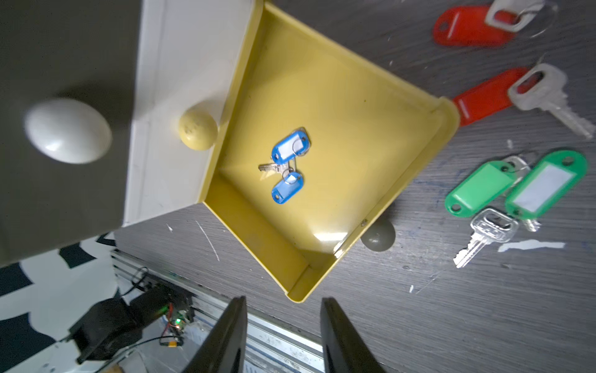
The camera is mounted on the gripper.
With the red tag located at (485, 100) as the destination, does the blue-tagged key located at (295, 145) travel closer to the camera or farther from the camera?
closer

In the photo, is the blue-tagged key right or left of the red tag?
left

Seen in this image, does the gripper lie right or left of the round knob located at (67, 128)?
right

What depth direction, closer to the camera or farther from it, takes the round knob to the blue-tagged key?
farther

